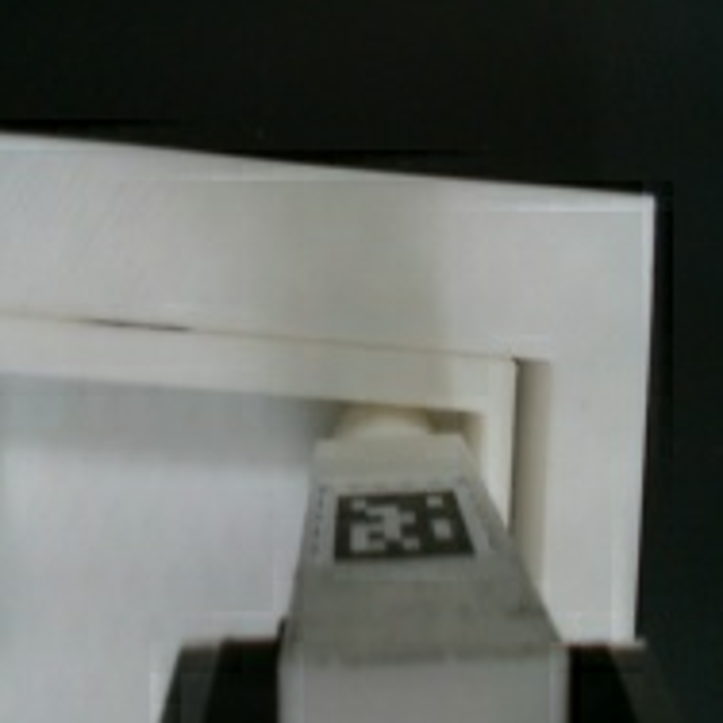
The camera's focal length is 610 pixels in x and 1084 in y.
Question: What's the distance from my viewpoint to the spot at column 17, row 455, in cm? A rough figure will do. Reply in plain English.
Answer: In camera coordinates, the spot at column 17, row 455 has a depth of 15 centimeters.

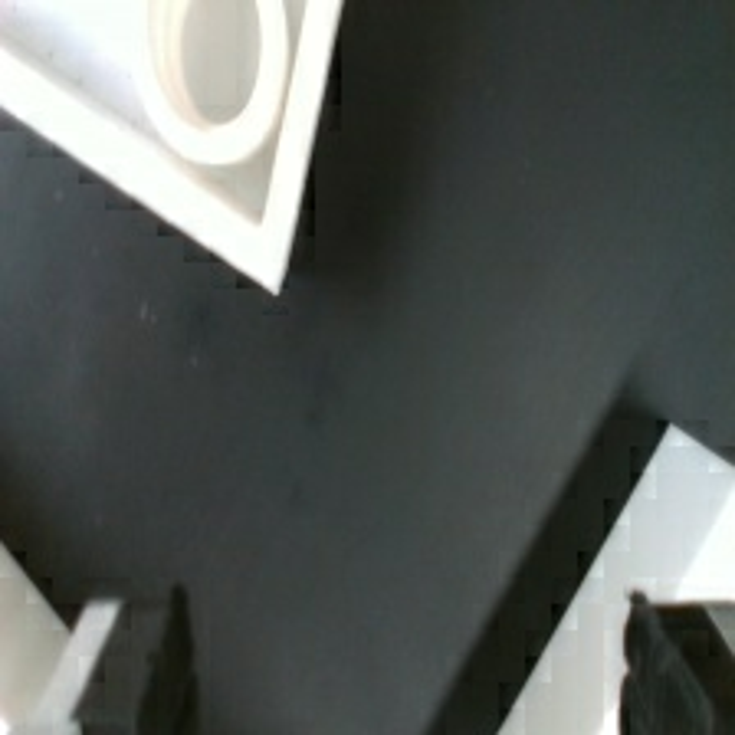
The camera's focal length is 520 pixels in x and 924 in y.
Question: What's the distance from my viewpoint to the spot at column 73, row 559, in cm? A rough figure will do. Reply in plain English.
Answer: In camera coordinates, the spot at column 73, row 559 has a depth of 15 centimeters.

